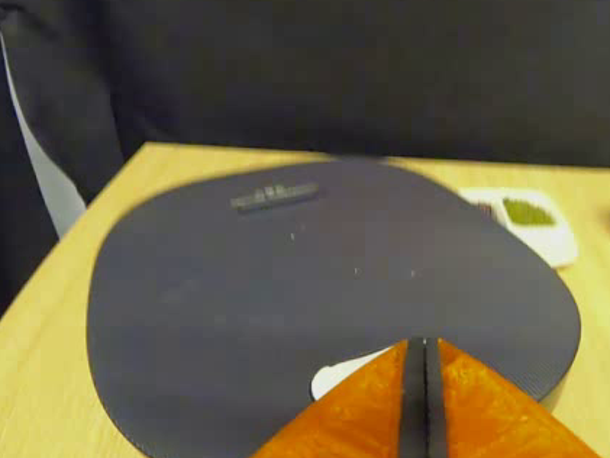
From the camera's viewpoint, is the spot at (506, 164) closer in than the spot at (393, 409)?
no

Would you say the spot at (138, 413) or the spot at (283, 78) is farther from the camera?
the spot at (283, 78)

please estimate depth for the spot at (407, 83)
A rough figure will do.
66 cm

